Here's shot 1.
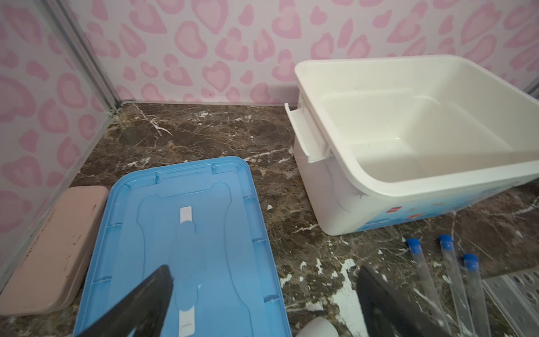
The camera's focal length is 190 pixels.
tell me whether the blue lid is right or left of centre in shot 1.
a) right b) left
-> b
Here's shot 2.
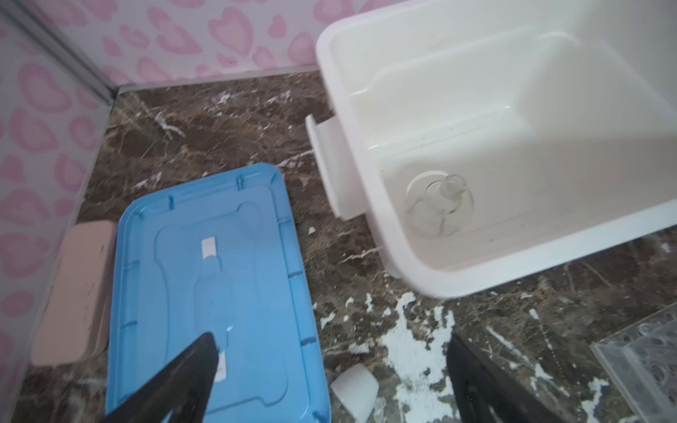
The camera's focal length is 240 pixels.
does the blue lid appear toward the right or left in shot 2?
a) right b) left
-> b
